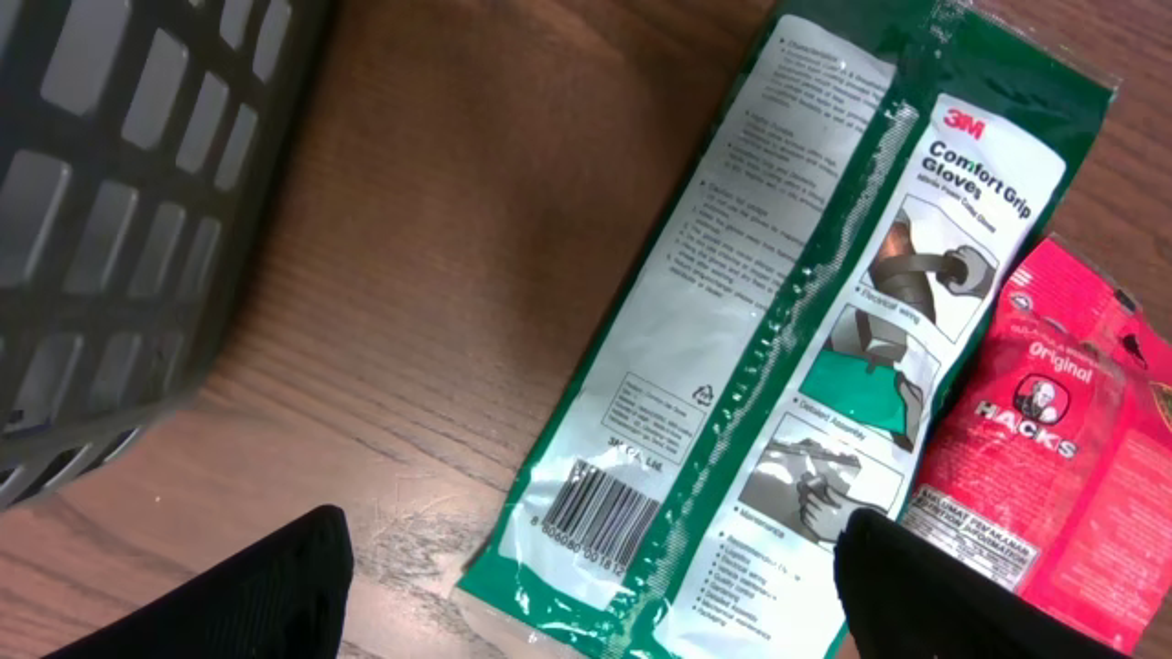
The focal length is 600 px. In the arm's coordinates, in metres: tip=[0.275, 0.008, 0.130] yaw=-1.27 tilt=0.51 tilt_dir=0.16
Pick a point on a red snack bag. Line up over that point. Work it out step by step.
Red snack bag: pixel (1044, 487)
Where the gripper would land: (557, 436)
Error right in the image ≈ 0.175 m
Error up in the image ≈ -0.016 m
Image right, in the arm's axes = (cos(yaw), sin(yaw)) = (cos(-1.27), sin(-1.27)) = (0.296, -0.955)
Image up, in the arm's axes = (-sin(yaw), cos(yaw)) = (0.955, 0.296)
Move = error right × image right + error up × image up = 0.175 × (0.296, -0.955) + (-0.016) × (0.955, 0.296) = (0.037, -0.172) m
Goal = tip + move = (0.275, 0.008) + (0.037, -0.172) = (0.312, -0.164) m
Length of the move = √(0.037² + (-0.172)²) = 0.176 m
Lined up before moving (within 0.02 m)? 0.176 ≥ 0.02, so no
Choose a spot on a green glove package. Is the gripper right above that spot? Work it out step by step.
Green glove package: pixel (905, 130)
Where the gripper would land: (557, 436)
Error right in the image ≈ 0.133 m
Error up in the image ≈ 0.120 m
Image right, in the arm's axes = (cos(yaw), sin(yaw)) = (cos(-1.27), sin(-1.27)) = (0.296, -0.955)
Image up, in the arm's axes = (-sin(yaw), cos(yaw)) = (0.955, 0.296)
Move = error right × image right + error up × image up = 0.133 × (0.296, -0.955) + 0.120 × (0.955, 0.296) = (0.154, -0.091) m
Goal = tip + move = (0.275, 0.008) + (0.154, -0.091) = (0.429, -0.083) m
Length of the move = √(0.154² + (-0.091)²) = 0.179 m
Lined up (within 0.02 m)? 0.179 ≥ 0.02, so no
